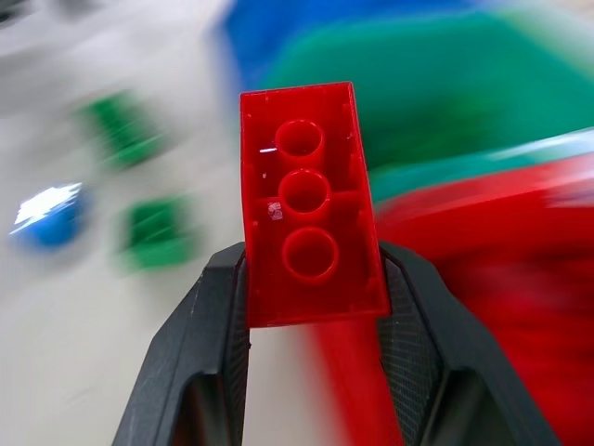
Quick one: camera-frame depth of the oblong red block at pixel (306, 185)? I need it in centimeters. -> 9.0 centimeters
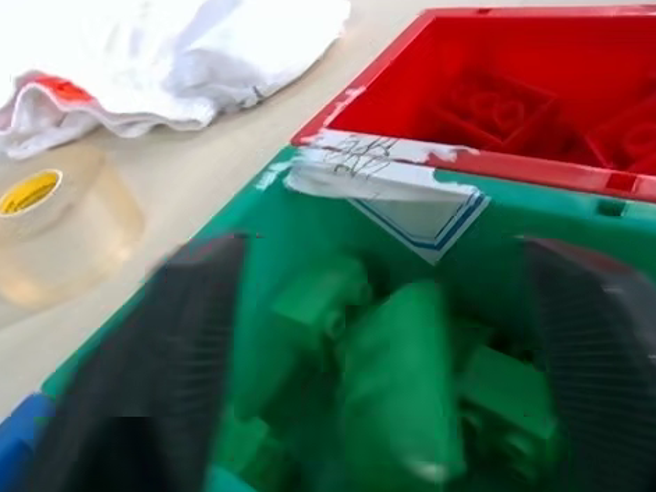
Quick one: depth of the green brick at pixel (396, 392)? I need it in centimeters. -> 16.0 centimeters
